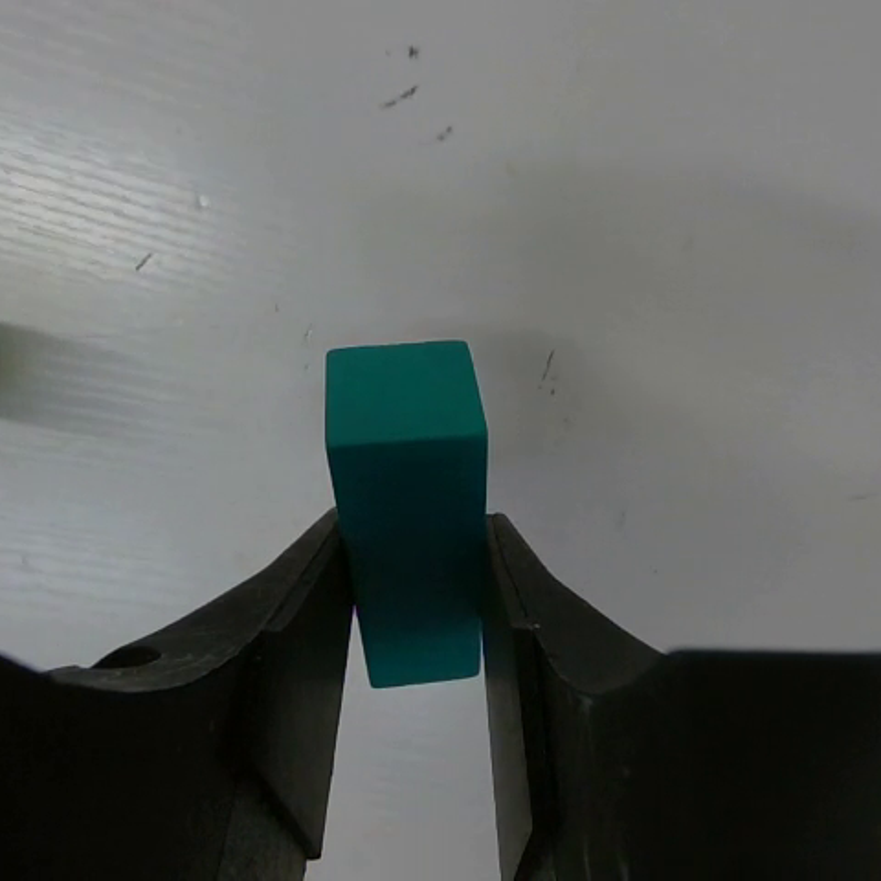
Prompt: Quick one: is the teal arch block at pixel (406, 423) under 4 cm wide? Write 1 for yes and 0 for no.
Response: 1

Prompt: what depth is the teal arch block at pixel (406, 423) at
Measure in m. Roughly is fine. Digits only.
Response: 0.11

